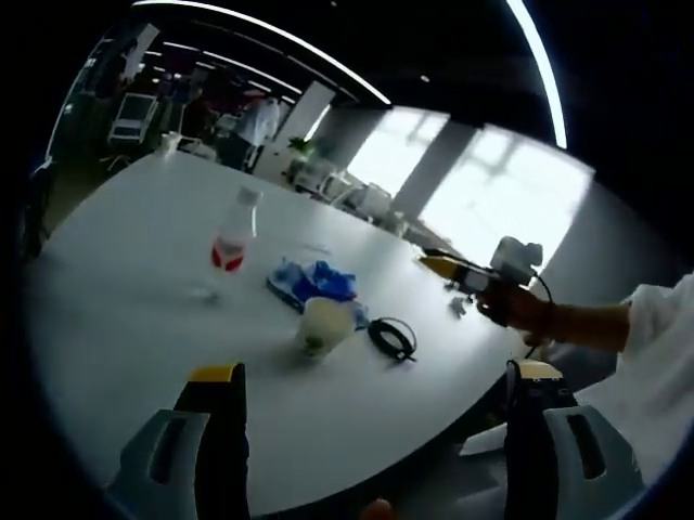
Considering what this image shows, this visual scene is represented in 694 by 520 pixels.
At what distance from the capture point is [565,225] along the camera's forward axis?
5.849ft

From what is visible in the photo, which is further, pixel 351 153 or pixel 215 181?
pixel 351 153

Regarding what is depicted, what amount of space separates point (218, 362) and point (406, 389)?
0.311 meters

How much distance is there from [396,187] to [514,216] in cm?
193.1

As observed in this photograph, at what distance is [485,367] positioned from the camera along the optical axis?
0.634 meters

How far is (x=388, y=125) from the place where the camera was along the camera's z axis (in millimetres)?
3915

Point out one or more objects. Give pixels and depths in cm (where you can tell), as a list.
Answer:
- pale cup [323,325]: 28.4 cm
- black looped cable [393,337]

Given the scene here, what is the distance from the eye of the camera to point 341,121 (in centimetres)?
510.6

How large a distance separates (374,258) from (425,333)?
40.7 cm

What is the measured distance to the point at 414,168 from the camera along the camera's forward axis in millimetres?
3251

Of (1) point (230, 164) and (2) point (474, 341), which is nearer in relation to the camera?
(2) point (474, 341)

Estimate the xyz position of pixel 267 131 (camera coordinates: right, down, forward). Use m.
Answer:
(-1.241, -1.656, 2.243)

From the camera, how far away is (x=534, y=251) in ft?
0.918

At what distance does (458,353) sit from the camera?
0.613 m

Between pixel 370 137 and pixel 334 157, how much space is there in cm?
110.9

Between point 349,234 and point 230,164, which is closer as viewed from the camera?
point 349,234

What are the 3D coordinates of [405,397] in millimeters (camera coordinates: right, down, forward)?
(62, 225, 353)

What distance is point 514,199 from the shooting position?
2.223 meters
